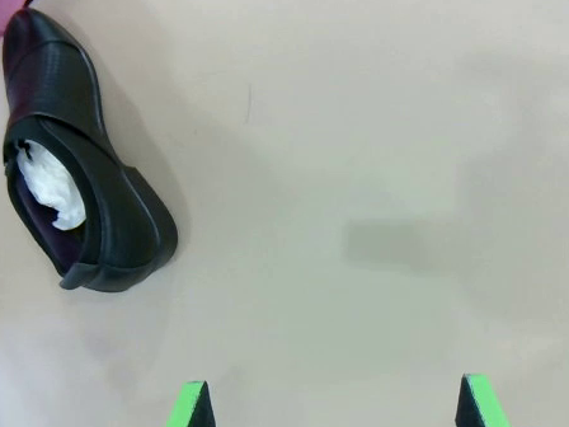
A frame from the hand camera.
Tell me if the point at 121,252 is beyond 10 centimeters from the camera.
Yes.
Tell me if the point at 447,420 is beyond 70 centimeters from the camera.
No.
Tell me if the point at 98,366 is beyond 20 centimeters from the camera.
Yes.
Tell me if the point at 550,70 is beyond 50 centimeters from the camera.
No.
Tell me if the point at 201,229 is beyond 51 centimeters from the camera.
No.
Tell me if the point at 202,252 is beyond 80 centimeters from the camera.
No.
